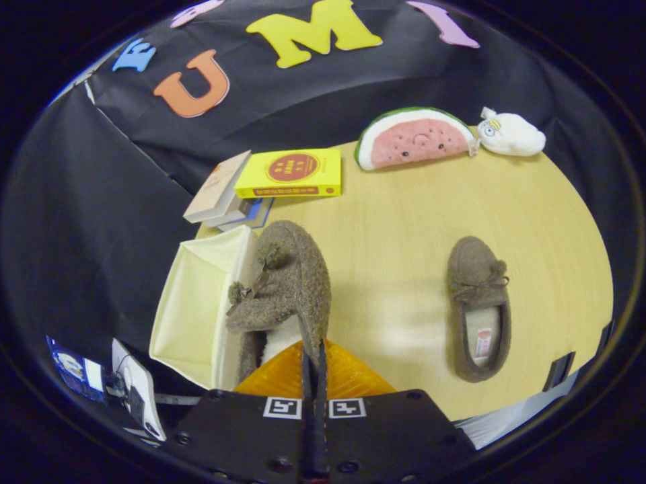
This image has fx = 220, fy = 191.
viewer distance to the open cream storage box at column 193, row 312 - 0.36m
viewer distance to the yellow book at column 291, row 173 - 0.51m
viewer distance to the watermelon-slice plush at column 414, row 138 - 0.40m
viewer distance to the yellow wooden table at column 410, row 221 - 0.39m
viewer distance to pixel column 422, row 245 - 0.35m
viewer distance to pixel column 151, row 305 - 0.76m
